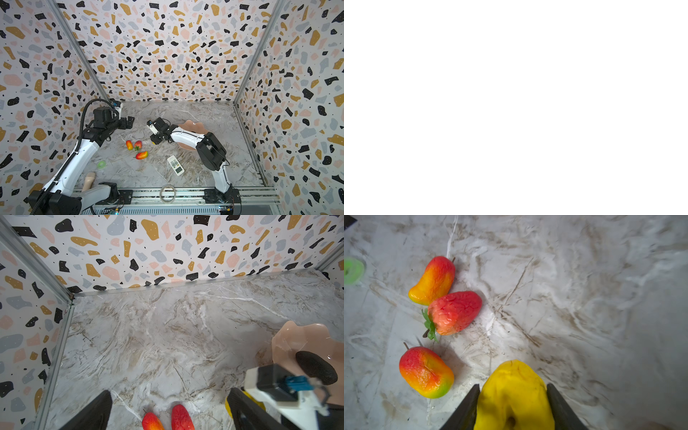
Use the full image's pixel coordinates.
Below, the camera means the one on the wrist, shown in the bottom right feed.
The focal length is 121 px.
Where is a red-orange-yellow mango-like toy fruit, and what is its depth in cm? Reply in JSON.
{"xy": [426, 372], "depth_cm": 15.0}
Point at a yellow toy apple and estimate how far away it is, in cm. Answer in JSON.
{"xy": [514, 401], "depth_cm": 7.6}
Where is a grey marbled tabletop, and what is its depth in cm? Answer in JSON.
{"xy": [586, 308], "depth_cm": 18.2}
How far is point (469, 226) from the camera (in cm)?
23.2
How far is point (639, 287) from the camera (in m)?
0.180
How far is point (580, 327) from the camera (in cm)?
17.7
